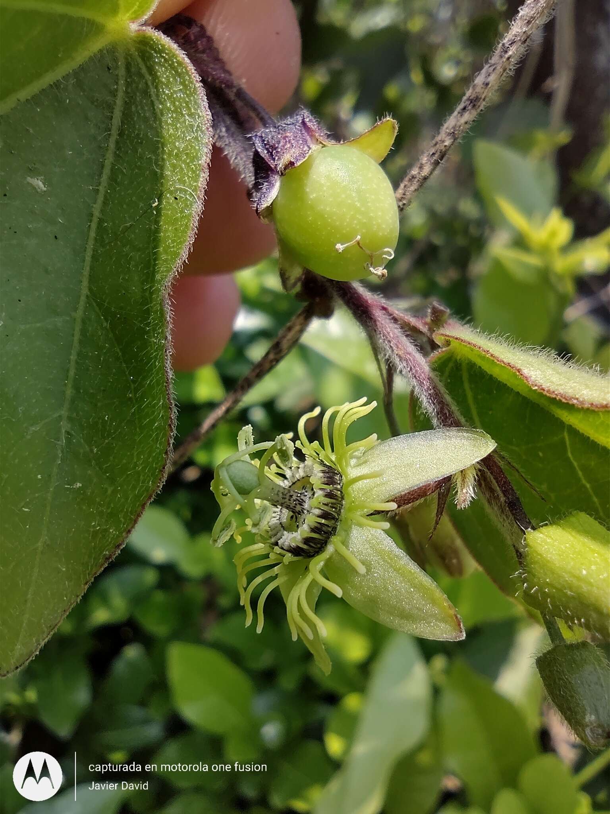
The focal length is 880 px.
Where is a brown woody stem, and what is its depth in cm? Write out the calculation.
Position in the image: (248, 381)
Endpoints: (172, 467), (315, 308)
Size in pixels = sqrt((315 - 172)^2 + (467 - 308)^2) = 214 px
True size: about 2.5 cm
Depth = focal length * true size / size in pixels = 880 * 2.5 / 214 = 10.3 cm
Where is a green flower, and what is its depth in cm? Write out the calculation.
Position in the image: (338, 521)
Endpoints: (214, 528), (470, 489)
Size in pixels = sqrt((470 - 214)^2 + (528 - 489)^2) = 259 px
True size: about 2.4 cm
Depth = focal length * true size / size in pixels = 880 * 2.4 / 259 = 8.2 cm
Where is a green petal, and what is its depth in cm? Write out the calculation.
Position in the image: (416, 462)
Endpoints: (350, 486), (489, 437)
Size in pixels = sqrt((489 - 350)^2 + (486 - 437)^2) = 147 px
True size: about 1.3 cm
Depth = focal length * true size / size in pixels = 880 * 1.3 / 147 = 7.8 cm
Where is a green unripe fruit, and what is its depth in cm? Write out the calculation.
Position in the image: (337, 213)
Endpoints: (313, 153), (362, 277)
Size in pixels = sqrt((362 - 313)^2 + (277 - 153)^2) = 133 px
True size: about 1.2 cm
Depth = focal length * true size / size in pixels = 880 * 1.2 / 133 = 7.9 cm
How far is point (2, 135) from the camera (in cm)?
7.9
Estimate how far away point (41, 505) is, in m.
0.078
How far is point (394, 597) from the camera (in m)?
0.076
